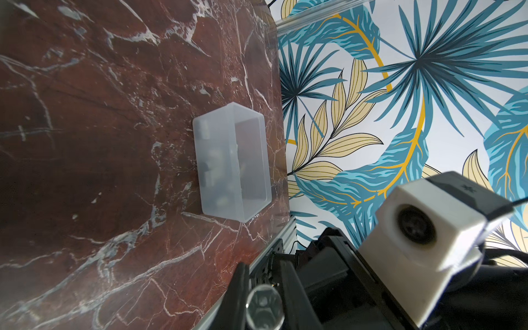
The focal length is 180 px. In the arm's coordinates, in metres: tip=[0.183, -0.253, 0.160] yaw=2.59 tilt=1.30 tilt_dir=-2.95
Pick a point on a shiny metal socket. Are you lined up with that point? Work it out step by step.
Shiny metal socket: pixel (264, 307)
Spot straight below the gripper: (88, 250)
Gap right in the image ≈ -0.027 m (measured in the arm's xy plane; from this camera angle, the point appears right of the landing spot)
Gap up in the image ≈ -0.005 m
Image right, in the arm's axes = (cos(yaw), sin(yaw)) = (cos(2.59), sin(2.59)) = (-0.852, 0.524)
Image up, in the arm's axes = (-sin(yaw), cos(yaw)) = (-0.524, -0.852)
Move = gap right * image right + gap up * image up = -0.027 * (-0.852, 0.524) + (-0.005) * (-0.524, -0.852) = (0.026, -0.010) m
Target = tip + move = (0.183, -0.253) + (0.026, -0.010) = (0.209, -0.263) m
Distance to move = sqrt(0.026^2 + (-0.010)^2) = 0.028 m
Lined up (within 0.02 m)? 0.028 >= 0.02, so no
